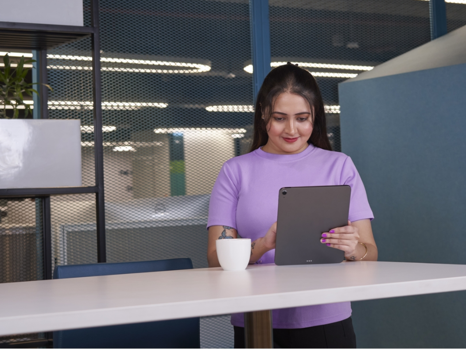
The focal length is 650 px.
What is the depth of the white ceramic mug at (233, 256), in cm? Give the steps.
Edges: (216, 250), (250, 250)
Actual size ≈ 8.1 cm
Apparent size = 250 - 216 = 34 px
Depth = focal length * actual size / apparent size = 650 * 8.1 / 34 = 154.9 cm
